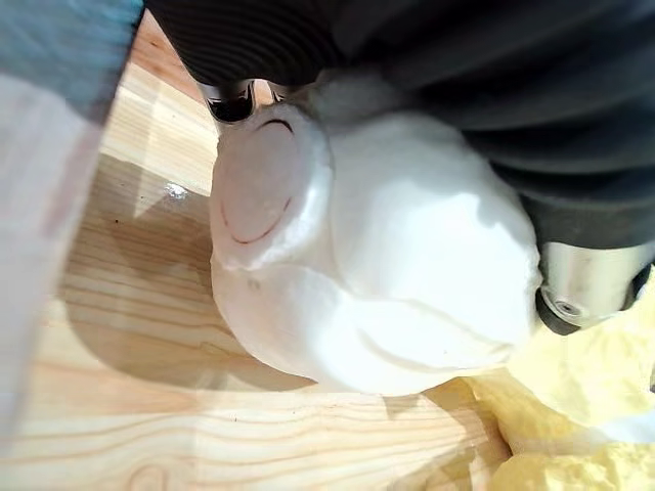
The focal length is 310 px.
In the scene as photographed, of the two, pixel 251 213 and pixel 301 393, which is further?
pixel 301 393

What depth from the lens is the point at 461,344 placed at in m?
0.082

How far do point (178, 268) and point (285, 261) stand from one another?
9.1 cm

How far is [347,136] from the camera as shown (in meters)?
0.068

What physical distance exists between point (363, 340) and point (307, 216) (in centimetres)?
3.3

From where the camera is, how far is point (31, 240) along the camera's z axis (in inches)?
4.44

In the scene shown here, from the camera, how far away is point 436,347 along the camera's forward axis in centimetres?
8.0

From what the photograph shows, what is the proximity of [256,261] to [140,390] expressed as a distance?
3.24 inches

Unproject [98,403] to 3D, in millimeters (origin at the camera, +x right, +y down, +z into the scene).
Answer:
(-82, 52, 107)

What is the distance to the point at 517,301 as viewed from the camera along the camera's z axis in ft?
0.262

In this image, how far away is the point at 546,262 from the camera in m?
0.077

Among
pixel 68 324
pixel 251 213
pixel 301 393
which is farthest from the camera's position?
pixel 301 393

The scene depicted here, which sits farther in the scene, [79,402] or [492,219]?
[79,402]

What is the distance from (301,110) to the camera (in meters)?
0.073

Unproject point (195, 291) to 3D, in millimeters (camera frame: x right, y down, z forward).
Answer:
(-65, 17, 144)

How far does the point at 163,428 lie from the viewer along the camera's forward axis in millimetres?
116

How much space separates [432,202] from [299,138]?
0.110 ft

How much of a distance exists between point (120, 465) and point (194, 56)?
13.0 cm

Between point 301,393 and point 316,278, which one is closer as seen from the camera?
point 316,278

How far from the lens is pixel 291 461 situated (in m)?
0.142

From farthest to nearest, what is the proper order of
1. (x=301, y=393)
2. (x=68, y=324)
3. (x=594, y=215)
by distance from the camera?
(x=301, y=393) > (x=68, y=324) > (x=594, y=215)

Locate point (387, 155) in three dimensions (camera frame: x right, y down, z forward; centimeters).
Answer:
(1.0, -2.0, 6.3)
